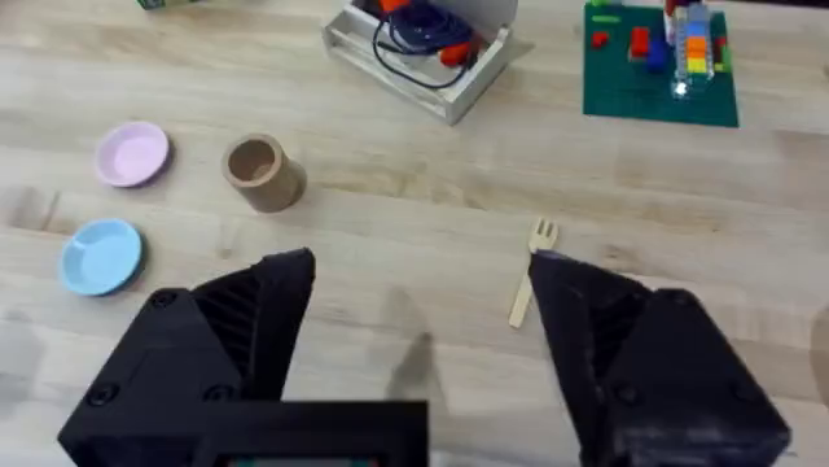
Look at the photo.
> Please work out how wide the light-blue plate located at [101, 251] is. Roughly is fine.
Width-wise, the light-blue plate located at [101, 251] comes in at 80 mm.
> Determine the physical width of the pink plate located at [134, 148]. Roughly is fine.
A grasp on the pink plate located at [134, 148] requires a jaw opening of about 79 mm.
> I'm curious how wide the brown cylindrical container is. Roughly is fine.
The physical width of the brown cylindrical container comes out to 54 mm.
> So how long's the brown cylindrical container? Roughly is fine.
The estimate for the length of the brown cylindrical container is 78 mm.
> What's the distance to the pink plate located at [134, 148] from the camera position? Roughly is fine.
From the viewpoint of this photo, the pink plate located at [134, 148] is 517 mm away.
